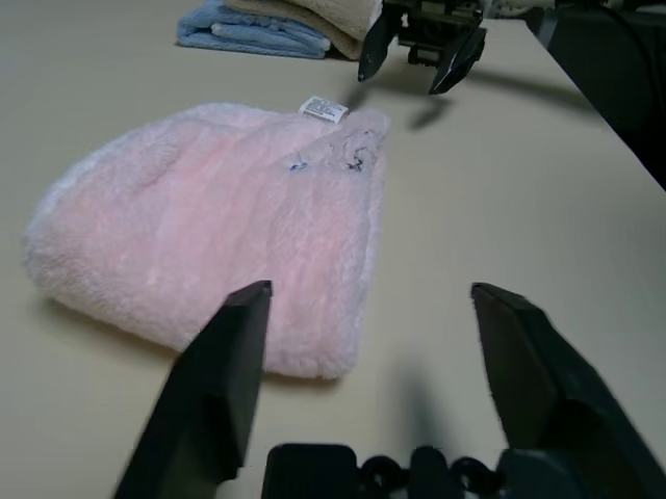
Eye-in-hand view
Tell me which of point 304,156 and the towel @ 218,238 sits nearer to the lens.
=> the towel @ 218,238
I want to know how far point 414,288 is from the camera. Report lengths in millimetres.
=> 189 mm
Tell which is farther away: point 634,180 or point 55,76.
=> point 55,76
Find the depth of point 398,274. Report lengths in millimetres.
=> 195 mm
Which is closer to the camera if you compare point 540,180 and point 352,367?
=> point 352,367
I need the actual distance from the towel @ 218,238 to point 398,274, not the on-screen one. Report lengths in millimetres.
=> 86 mm
